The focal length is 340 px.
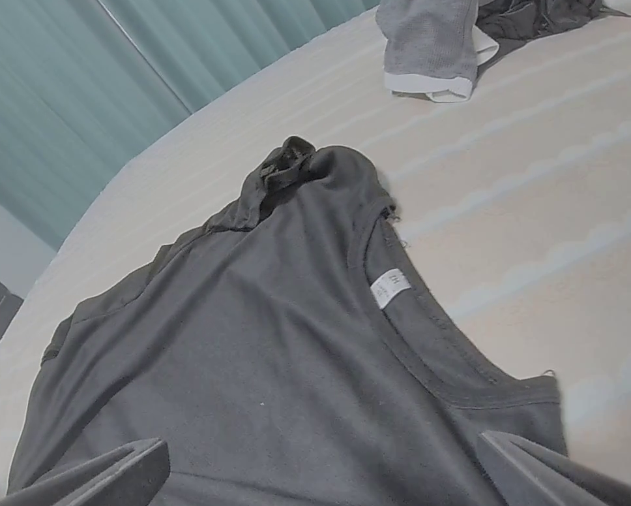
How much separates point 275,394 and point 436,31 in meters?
0.401

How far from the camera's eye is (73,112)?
61.77 inches

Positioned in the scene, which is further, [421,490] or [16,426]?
[16,426]

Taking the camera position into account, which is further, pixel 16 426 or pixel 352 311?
pixel 16 426

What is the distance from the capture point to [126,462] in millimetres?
69

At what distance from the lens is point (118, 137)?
5.580 feet

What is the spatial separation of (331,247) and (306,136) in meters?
0.256

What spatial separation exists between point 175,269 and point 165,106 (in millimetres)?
1586

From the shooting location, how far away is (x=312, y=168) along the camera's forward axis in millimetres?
336

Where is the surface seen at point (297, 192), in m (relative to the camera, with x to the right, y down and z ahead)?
(-0.018, -0.063, 0.347)

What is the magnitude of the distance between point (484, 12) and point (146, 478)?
52.9 cm

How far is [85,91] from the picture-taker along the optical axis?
149.6 centimetres

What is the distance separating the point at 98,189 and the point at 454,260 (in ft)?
7.555

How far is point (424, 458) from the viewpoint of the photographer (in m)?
0.130

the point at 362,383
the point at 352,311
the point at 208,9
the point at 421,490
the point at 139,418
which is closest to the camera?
the point at 421,490

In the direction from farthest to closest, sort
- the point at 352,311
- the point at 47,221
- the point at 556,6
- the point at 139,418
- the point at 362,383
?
the point at 47,221, the point at 556,6, the point at 139,418, the point at 352,311, the point at 362,383

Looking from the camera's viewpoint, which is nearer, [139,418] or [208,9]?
[139,418]

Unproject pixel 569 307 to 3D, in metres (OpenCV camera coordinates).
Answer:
(0.130, 0.026, 0.147)

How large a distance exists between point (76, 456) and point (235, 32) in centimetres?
167.1

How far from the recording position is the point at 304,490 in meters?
0.147

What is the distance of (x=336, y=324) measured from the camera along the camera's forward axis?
0.211 m

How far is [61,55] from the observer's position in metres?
1.346

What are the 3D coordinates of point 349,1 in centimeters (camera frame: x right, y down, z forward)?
(15.3, -112.0, 131.3)
